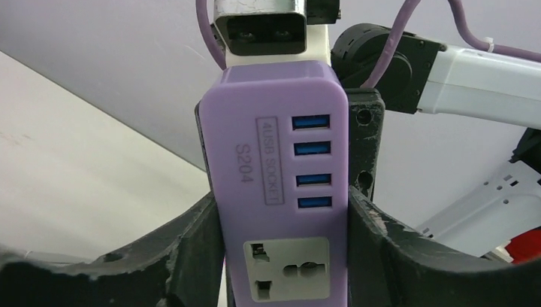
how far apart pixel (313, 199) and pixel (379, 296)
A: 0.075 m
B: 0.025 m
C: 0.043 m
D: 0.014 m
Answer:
C
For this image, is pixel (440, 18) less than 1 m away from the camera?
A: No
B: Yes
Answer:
B
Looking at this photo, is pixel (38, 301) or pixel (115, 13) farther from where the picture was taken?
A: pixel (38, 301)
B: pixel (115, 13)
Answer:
B
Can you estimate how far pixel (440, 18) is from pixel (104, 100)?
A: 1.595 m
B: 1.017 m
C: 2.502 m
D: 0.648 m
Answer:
D
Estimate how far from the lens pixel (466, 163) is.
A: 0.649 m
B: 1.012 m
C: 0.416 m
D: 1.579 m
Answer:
A
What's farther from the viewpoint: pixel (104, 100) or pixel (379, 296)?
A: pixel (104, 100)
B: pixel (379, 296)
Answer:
A
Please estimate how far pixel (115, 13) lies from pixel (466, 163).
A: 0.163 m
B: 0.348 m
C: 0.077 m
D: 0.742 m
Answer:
D
